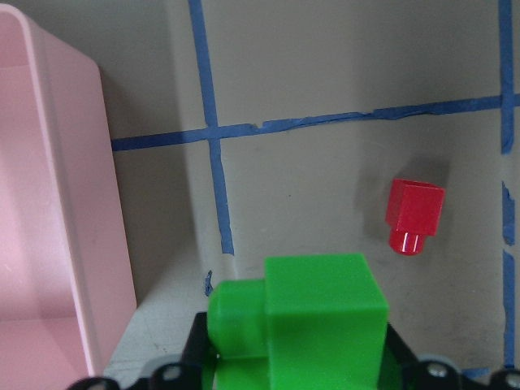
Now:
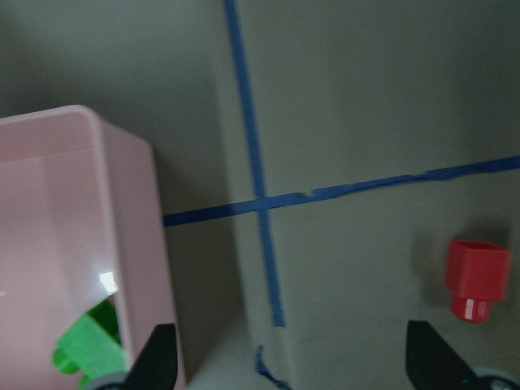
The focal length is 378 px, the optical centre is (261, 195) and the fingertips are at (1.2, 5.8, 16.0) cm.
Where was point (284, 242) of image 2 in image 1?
[235, 172]
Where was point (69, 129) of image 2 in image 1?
[4, 34]
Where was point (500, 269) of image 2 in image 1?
[436, 206]
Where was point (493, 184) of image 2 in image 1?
[436, 126]
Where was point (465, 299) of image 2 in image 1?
[402, 233]
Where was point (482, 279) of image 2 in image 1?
[418, 215]
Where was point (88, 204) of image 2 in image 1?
[33, 124]
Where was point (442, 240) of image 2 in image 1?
[385, 177]
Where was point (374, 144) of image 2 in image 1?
[326, 79]
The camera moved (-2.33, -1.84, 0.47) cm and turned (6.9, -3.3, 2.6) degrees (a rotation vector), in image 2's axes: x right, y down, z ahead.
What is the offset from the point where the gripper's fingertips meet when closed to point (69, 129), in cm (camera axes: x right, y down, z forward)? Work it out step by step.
Match in image 1: (4, 34)
Lens distortion: small
Without the rotation = (4, 34) rotated by (-6.9, 3.3, -2.6) degrees = (38, 100)
Disparity in x = 38 - 69 = -31 px
Pixels from centre = 38 - 261 = -223 px
Depth = (focal length * move right - pixels from centre * move ahead) / disparity = (378 * (-2.33) - (-223) * 0.47) / (-31) = (-880.74 - (-104.81)) / (-31) = -775.93 / (-31) = 25.0 cm
Right of the camera = (x - centre x) * depth / focal length = (69 - 261) * 25.0 / 378 = -12.7 cm
Down from the camera = (y - centre y) * depth / focal length = (129 - 195) * 25.0 / 378 = -4.4 cm
Offset = (right, down, depth) - fingertips = (-12.7, -4.4, 25.0) - (1.2, 5.8, 16.0) = (-13.9, -10.2, 9.0) cm
Between the fingers? no
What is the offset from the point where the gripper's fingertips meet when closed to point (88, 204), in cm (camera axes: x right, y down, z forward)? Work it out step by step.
Match in image 1: (33, 124)
Lens distortion: small
Without the rotation = (33, 124) rotated by (-6.9, 3.3, -2.6) degrees = (63, 181)
Disparity in x = 63 - 88 = -25 px
Pixels from centre = 63 - 261 = -198 px
Depth = (focal length * move right - pixels from centre * move ahead) / disparity = (378 * (-2.33) - (-198) * 0.47) / (-25) = (-880.74 - (-93.06)) / (-25) = -787.68 / (-25) = 31.5 cm
Right of the camera = (x - centre x) * depth / focal length = (88 - 261) * 31.5 / 378 = -14.4 cm
Down from the camera = (y - centre y) * depth / focal length = (204 - 195) * 31.5 / 378 = 0.8 cm
Offset = (right, down, depth) - fingertips = (-14.4, 0.8, 31.5) - (1.2, 5.8, 16.0) = (-15.6, -5.0, 15.5) cm
Between the fingers? no
